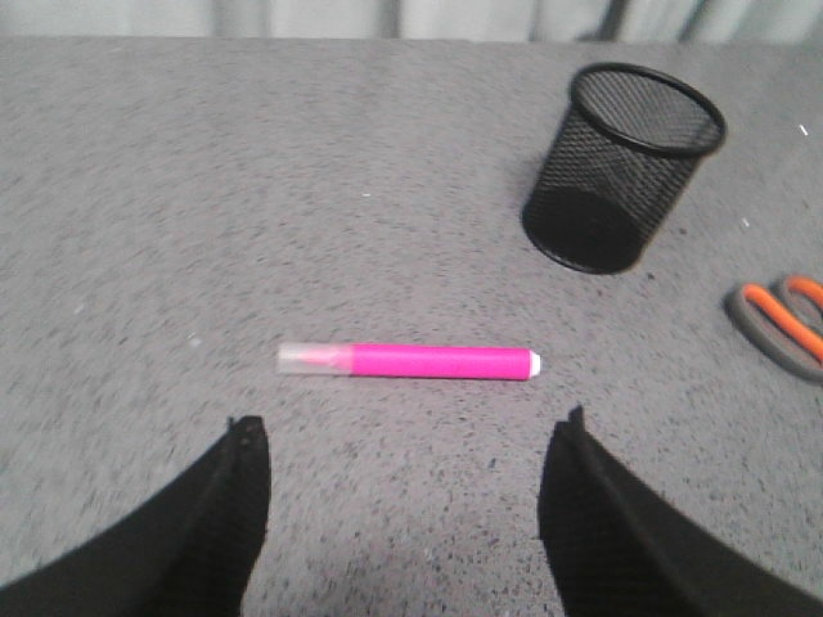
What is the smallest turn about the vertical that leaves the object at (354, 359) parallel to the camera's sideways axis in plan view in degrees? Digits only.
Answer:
4
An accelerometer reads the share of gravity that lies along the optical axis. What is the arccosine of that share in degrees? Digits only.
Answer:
41
